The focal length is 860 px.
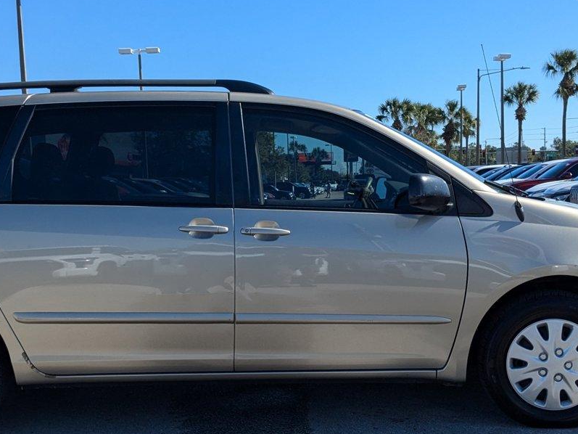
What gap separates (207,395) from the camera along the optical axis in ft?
17.3

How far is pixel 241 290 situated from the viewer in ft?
14.5

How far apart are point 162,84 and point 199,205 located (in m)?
0.75

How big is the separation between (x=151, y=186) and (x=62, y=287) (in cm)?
70

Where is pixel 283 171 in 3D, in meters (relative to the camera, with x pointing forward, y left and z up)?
(4.59, 0.03, 0.24)

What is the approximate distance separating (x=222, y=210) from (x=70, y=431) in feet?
4.85

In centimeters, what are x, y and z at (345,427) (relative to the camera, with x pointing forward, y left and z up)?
(464, -30, -114)

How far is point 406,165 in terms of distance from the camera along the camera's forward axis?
15.2 ft

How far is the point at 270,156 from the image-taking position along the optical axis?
15.1ft

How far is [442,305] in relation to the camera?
4486 millimetres

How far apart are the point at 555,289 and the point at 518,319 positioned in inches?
11.4

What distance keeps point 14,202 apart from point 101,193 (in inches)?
17.9

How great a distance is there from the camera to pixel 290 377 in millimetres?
4552

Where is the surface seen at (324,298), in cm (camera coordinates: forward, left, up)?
(443, -18, -42)

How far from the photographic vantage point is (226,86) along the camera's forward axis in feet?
15.7

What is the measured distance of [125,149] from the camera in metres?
4.56

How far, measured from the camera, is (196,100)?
183 inches

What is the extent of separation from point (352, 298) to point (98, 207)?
4.61 feet
